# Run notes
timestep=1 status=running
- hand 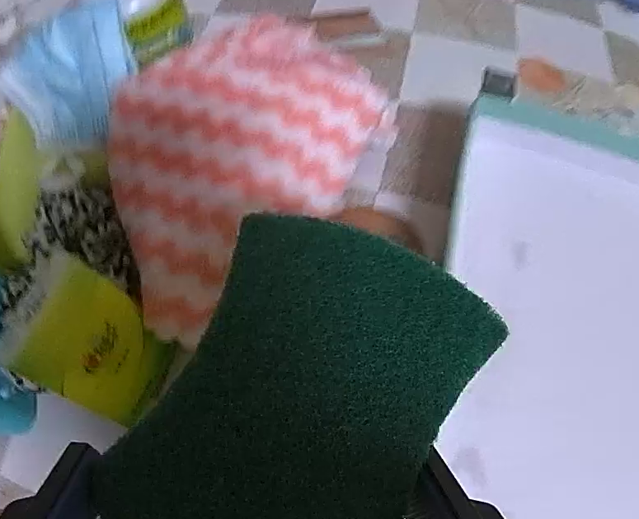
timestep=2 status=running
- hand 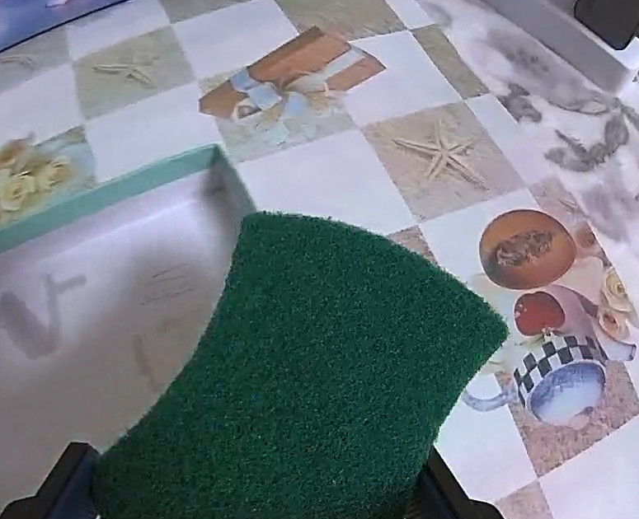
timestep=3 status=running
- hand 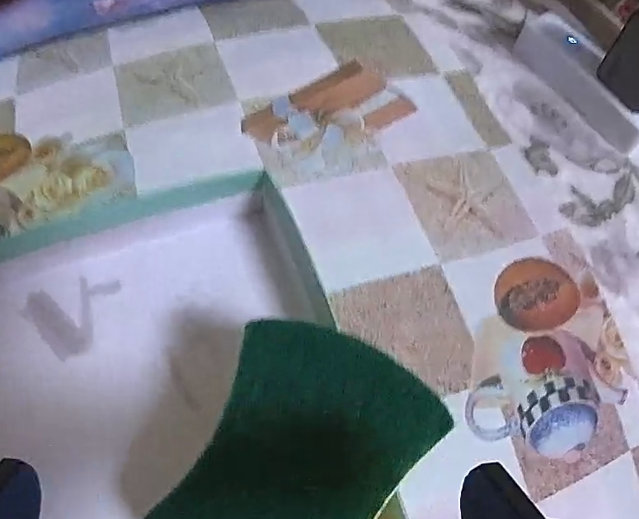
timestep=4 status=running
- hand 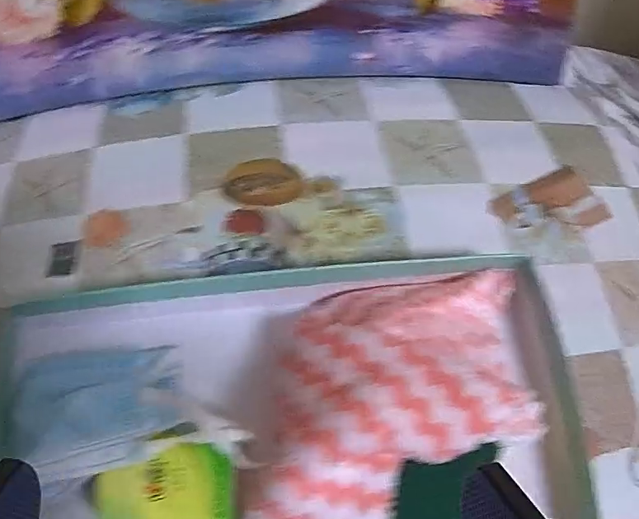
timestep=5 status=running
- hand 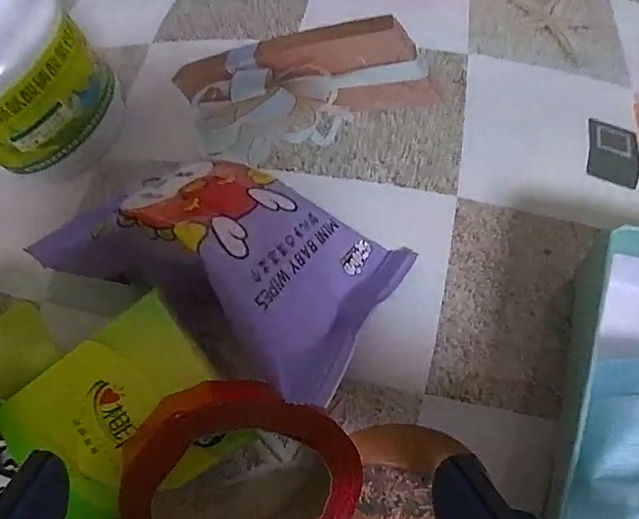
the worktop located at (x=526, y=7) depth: 181 mm
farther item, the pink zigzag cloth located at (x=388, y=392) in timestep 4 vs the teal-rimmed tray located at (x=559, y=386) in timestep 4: The teal-rimmed tray
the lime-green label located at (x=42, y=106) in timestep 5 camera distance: 143 mm
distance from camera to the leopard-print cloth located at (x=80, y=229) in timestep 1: 203 mm
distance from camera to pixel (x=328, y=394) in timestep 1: 105 mm
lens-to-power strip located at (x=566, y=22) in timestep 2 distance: 275 mm
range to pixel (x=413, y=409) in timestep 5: 132 mm
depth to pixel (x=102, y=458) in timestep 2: 102 mm
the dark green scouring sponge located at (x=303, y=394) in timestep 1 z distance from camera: 105 mm
